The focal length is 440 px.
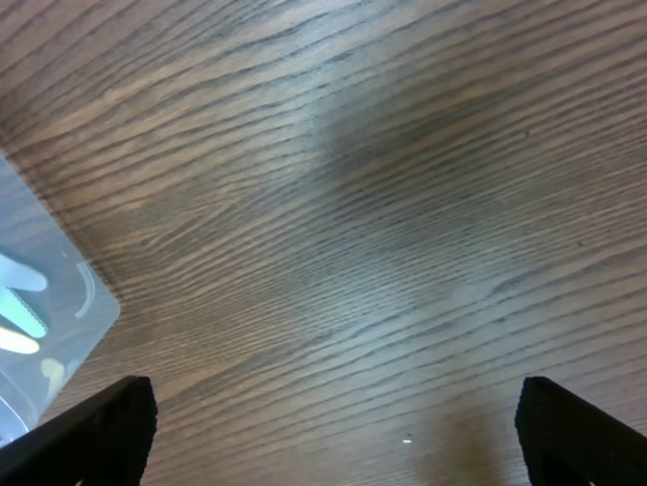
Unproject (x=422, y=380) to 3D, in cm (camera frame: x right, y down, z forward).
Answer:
(5.9, 8.1, 25.9)

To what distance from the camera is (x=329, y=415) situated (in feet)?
0.917

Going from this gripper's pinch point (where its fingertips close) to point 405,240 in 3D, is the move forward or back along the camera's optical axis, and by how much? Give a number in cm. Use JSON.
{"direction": "forward", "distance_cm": 12.9}

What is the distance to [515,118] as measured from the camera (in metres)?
0.192

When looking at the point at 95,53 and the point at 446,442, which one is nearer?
the point at 95,53

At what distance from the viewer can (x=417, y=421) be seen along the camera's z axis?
0.895 feet

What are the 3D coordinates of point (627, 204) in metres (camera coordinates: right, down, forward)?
(0.143, -0.018, 0.202)

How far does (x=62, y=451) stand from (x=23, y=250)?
0.234 meters

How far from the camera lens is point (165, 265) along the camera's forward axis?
248mm

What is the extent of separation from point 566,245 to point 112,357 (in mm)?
274

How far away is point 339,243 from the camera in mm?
229

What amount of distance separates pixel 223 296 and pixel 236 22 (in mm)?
142

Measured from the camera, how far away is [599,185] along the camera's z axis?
7.88 inches

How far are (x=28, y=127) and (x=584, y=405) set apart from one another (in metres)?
0.260

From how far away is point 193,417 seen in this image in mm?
296

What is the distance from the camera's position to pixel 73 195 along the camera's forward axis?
0.236 metres

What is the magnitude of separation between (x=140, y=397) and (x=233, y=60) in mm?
156

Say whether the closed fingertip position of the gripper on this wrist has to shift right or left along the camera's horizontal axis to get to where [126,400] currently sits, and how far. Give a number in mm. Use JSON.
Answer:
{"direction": "left", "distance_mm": 39}

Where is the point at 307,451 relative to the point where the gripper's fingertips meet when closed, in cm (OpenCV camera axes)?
(-1.1, 10.6, 20.1)

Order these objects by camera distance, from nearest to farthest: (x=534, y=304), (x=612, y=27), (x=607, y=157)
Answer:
1. (x=612, y=27)
2. (x=607, y=157)
3. (x=534, y=304)

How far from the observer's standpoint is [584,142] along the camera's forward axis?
19.3cm

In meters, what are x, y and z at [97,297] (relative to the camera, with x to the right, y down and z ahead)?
(-0.134, 0.033, 0.261)

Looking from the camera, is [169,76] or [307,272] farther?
[307,272]

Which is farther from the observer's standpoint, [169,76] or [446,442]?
[446,442]

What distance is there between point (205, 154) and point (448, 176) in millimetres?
119

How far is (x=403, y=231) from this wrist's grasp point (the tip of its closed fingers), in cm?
13.9

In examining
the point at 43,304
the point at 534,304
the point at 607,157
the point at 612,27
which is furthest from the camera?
the point at 43,304
